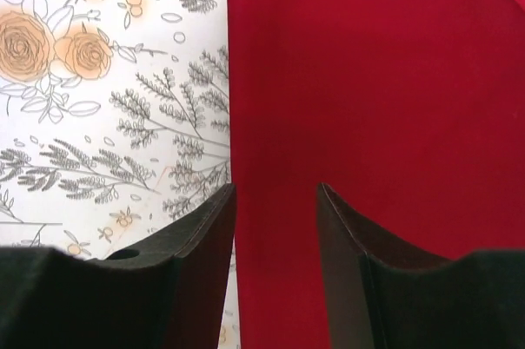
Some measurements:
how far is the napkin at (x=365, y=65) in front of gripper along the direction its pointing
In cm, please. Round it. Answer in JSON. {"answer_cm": 7}
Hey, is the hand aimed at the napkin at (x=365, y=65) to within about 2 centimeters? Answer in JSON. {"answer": false}
